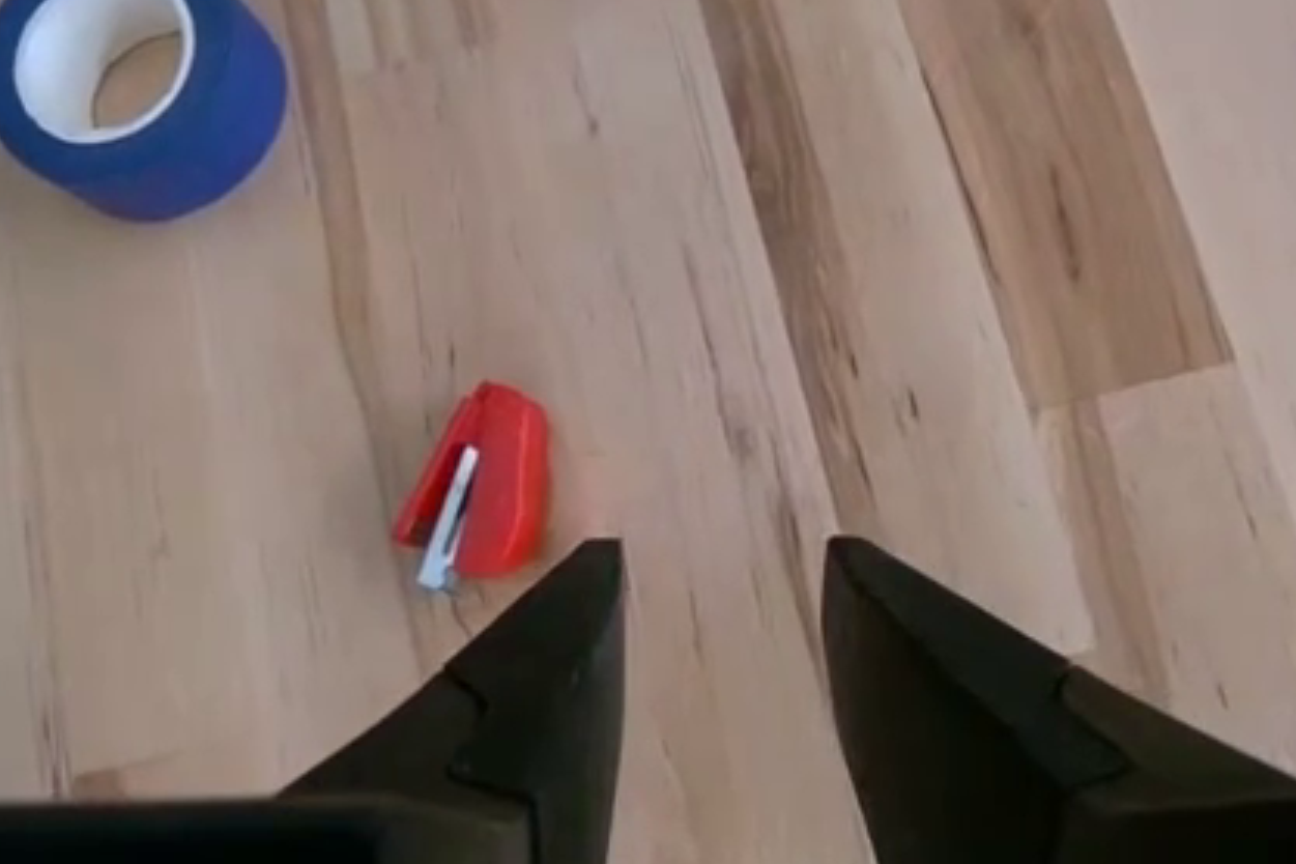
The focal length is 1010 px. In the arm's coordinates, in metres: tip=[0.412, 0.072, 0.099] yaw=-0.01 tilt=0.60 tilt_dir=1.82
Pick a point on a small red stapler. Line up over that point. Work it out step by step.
Small red stapler: at (473, 514)
Spot straight below the gripper: (777, 603)
Error right in the image ≈ -0.059 m
Error up in the image ≈ 0.017 m
Image right, in the arm's axes = (cos(yaw), sin(yaw)) = (cos(-0.01), sin(-0.01)) = (1.000, -0.010)
Image up, in the arm's axes = (-sin(yaw), cos(yaw)) = (0.010, 1.000)
Move = error right · image right + error up · image up = -0.059 · (1.000, -0.010) + 0.017 · (0.010, 1.000) = (-0.059, 0.018) m
New position = tip + move = (0.412, 0.072) + (-0.059, 0.018) = (0.353, 0.090) m
Distance to move = √((-0.059)² + 0.018²) = 0.062 m
Lined up already (within 0.02 m)? 0.062 ≥ 0.02, so no
